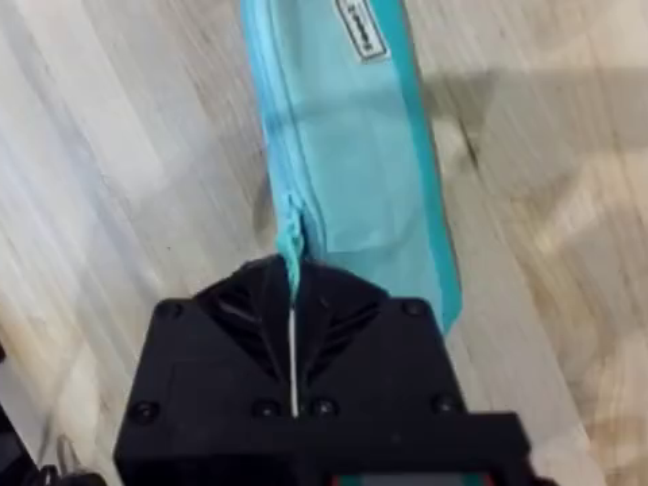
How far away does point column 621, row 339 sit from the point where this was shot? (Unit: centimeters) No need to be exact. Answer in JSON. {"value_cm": 29}
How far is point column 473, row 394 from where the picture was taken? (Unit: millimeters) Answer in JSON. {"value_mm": 320}
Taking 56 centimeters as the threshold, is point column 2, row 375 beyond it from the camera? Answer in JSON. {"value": false}
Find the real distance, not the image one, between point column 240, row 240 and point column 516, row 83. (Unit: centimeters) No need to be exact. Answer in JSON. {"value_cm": 19}
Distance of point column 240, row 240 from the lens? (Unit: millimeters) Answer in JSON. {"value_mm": 326}
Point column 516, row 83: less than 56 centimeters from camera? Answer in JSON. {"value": true}
